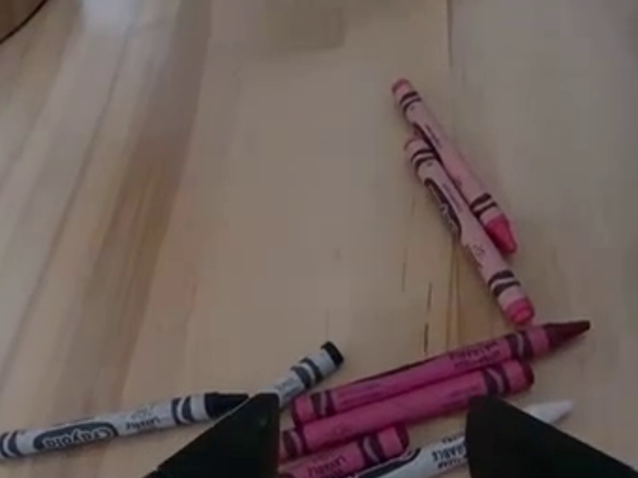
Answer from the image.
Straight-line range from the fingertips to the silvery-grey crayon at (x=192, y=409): 9.6 cm.
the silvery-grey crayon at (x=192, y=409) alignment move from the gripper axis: Left by 5.1 cm / down by 3.6 cm.
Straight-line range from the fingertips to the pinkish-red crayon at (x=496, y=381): 7.5 cm.
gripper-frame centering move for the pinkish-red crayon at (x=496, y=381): Right by 3.9 cm / down by 2.0 cm.
